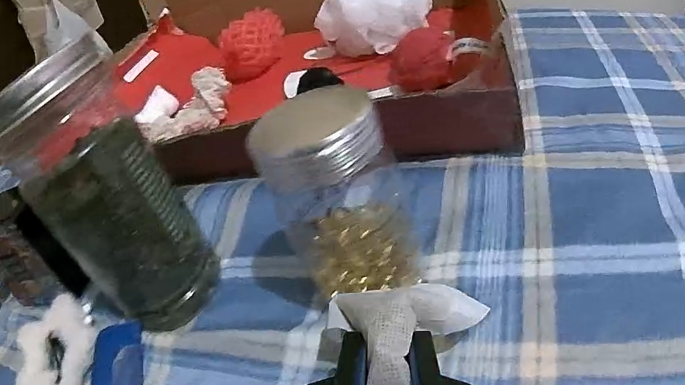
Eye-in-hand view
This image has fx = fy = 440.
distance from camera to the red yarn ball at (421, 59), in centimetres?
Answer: 25.7 centimetres
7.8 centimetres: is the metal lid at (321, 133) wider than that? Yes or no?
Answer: No
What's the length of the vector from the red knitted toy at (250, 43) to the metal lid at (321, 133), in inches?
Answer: 10.5 inches
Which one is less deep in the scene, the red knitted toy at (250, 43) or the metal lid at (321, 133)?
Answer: The metal lid
